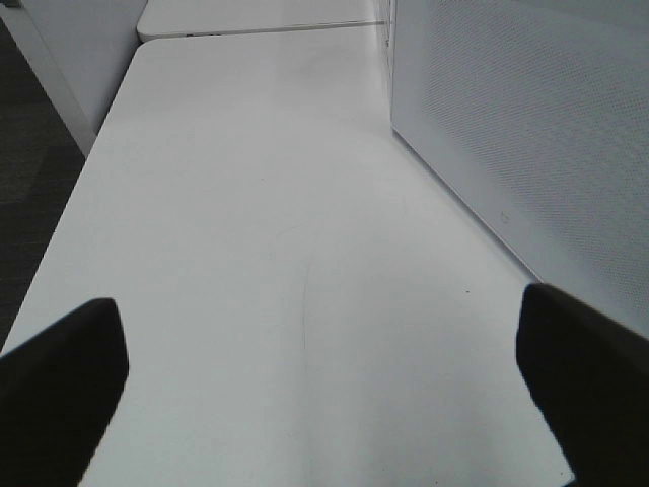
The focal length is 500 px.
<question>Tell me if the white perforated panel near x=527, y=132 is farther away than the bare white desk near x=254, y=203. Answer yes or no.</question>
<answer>No.</answer>
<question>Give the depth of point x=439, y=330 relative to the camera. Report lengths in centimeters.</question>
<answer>Its depth is about 39.2 cm.</answer>
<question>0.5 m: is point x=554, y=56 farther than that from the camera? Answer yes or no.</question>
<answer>No.</answer>
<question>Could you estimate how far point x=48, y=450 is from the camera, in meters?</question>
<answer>I'd estimate 0.089 m.</answer>
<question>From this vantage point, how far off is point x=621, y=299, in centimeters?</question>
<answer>Roughly 32.8 cm from the viewpoint.</answer>
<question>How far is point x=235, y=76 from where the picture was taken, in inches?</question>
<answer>Close to 25.4 in.</answer>
